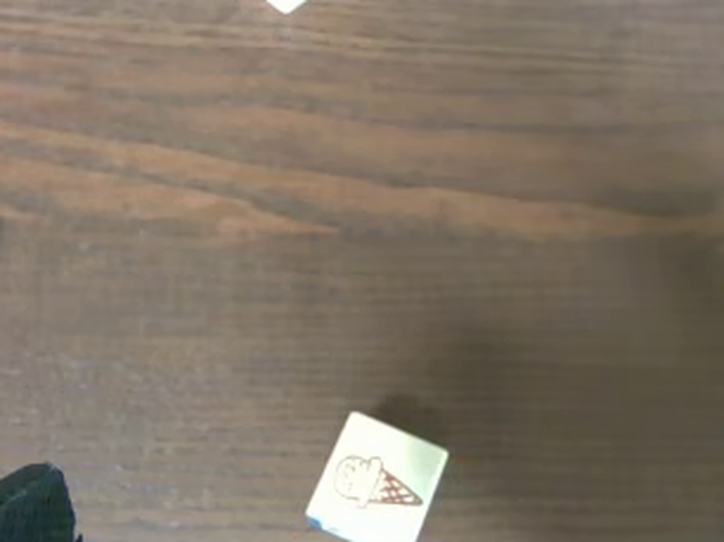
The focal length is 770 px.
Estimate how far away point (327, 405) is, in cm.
24.5
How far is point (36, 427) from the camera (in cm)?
23.4
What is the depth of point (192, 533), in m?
0.225
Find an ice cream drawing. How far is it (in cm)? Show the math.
Position in the image: (365, 484)
Opposite edges: (334, 482), (403, 482)
Apparent span = 403 - 334 = 69 px
Physical span ≈ 1.9 cm
Depth = focal length * physical span / apparent span = 770 * 1.9 / 69 = 21.2 cm
